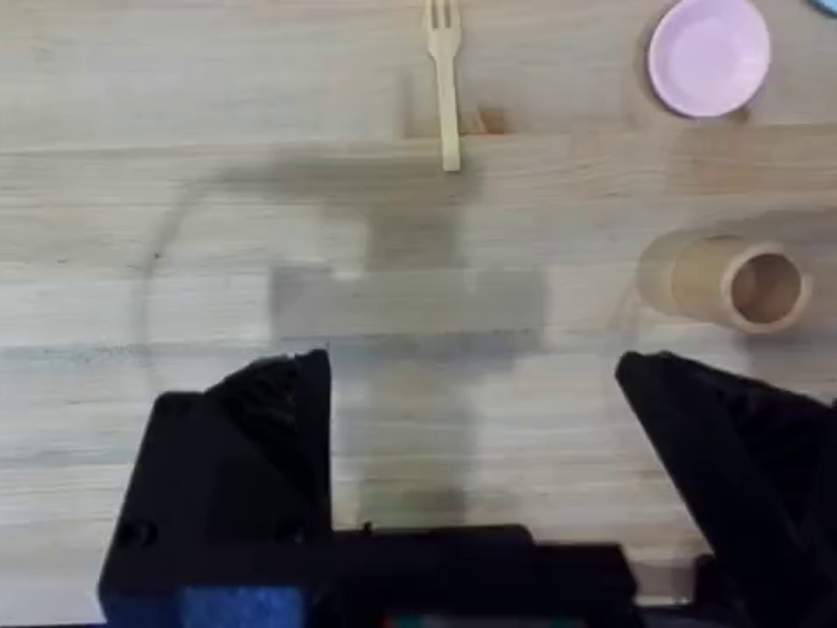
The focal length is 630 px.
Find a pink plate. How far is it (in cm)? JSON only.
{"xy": [710, 42], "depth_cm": 42.3}
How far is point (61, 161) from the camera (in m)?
0.438
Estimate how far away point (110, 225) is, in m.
0.445
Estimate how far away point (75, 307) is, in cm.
45.4
